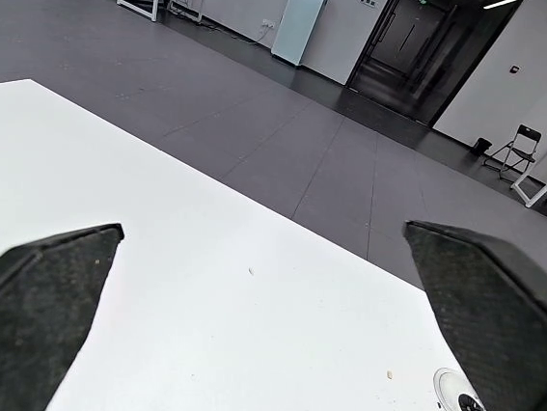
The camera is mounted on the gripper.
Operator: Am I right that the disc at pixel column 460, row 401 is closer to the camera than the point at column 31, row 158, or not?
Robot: Yes
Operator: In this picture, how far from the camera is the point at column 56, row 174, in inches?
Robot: About 14.0 inches
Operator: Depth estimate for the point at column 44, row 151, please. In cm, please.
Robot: About 37.5 centimetres
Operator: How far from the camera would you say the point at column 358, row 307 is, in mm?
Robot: About 349 millimetres
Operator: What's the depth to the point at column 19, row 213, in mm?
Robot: About 297 millimetres
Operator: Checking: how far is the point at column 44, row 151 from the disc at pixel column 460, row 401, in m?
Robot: About 0.561 metres
